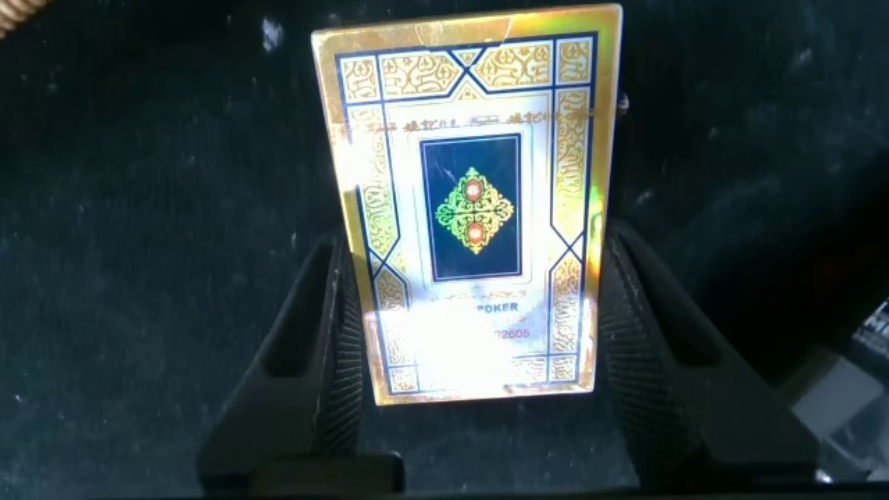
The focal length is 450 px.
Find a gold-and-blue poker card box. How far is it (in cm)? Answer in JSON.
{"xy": [467, 97], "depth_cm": 9.4}
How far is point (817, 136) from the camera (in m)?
0.11
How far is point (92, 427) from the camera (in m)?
0.15
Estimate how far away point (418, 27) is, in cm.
8.7
